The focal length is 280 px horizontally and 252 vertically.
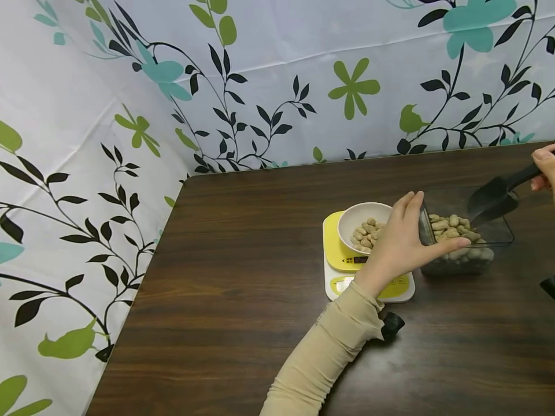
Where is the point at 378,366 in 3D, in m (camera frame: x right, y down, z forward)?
(0.148, 0.257, 0.394)

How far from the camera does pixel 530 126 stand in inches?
22.01

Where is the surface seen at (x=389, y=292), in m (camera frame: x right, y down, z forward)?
(0.184, 0.155, 0.443)

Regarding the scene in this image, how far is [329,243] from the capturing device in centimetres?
51.5

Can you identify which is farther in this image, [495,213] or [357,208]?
[357,208]

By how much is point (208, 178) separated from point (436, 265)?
60.3 cm

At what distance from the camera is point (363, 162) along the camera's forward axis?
0.685m

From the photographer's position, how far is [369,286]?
0.336 meters

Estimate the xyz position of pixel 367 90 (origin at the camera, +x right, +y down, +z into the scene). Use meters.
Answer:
(0.182, -0.264, 0.549)

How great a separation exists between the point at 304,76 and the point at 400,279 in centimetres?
45.1

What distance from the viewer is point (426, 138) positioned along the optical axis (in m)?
0.631

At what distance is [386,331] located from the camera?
1.211 ft

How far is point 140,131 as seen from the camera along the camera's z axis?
0.646 metres

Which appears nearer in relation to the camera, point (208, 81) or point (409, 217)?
point (409, 217)

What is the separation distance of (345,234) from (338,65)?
352mm

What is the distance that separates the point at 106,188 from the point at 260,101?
345 mm

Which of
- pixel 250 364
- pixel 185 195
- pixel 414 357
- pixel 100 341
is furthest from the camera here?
pixel 185 195

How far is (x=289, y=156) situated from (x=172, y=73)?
308 millimetres

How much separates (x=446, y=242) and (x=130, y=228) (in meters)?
0.567

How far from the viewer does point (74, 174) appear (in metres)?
0.491

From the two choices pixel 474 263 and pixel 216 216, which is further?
pixel 216 216

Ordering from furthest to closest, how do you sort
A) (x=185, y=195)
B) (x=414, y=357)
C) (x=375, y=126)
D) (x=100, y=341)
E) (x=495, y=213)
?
(x=185, y=195), (x=375, y=126), (x=100, y=341), (x=414, y=357), (x=495, y=213)

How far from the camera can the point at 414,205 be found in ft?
1.216
